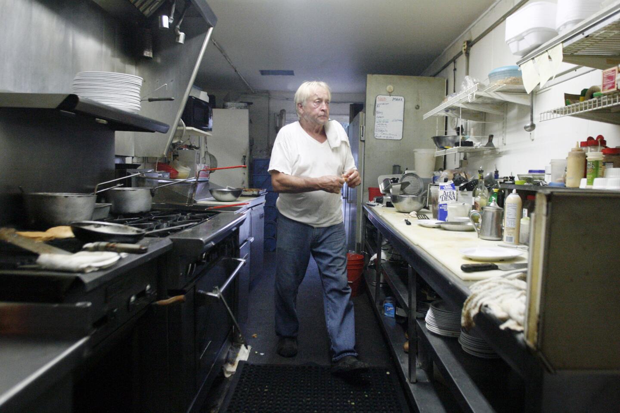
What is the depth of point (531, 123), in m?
2.21
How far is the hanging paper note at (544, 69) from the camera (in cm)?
135.1
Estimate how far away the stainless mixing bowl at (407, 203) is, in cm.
257.0
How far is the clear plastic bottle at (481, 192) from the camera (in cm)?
201.2
